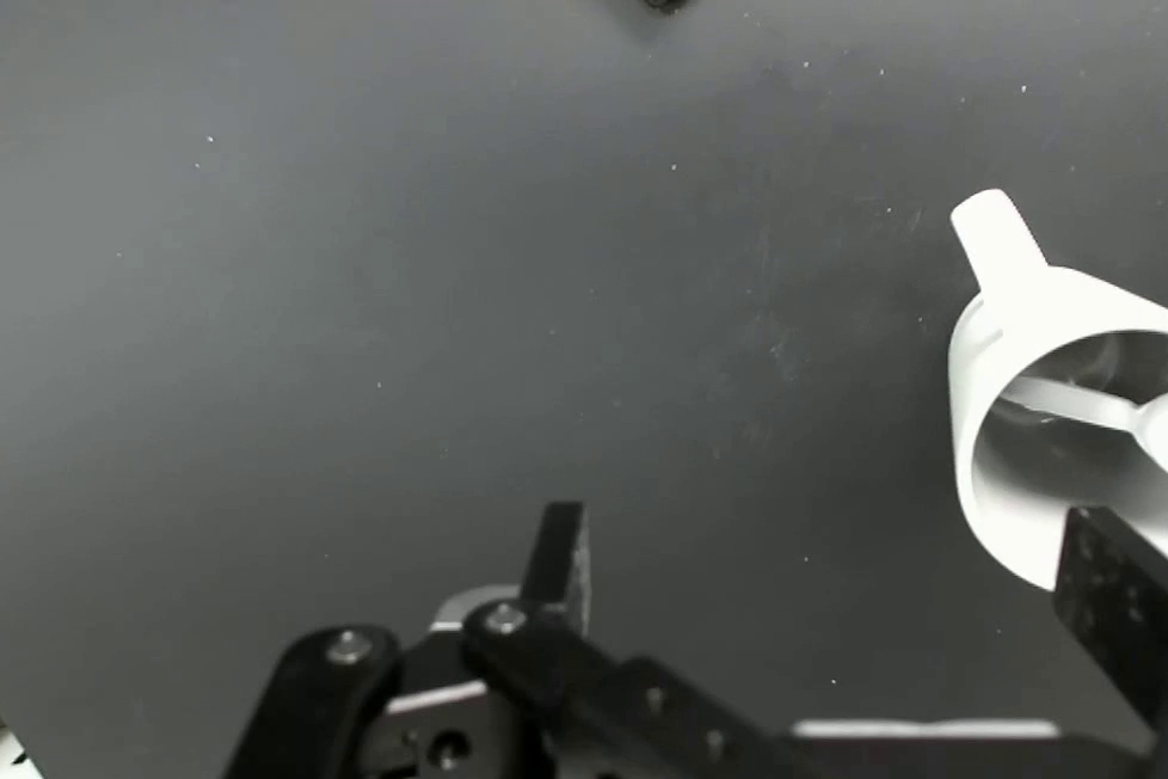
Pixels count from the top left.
> How long is it, the handle @ x=996, y=237?
About 1.4 in.
> Say the depth of the handle @ x=996, y=237.
About 10.2 in.
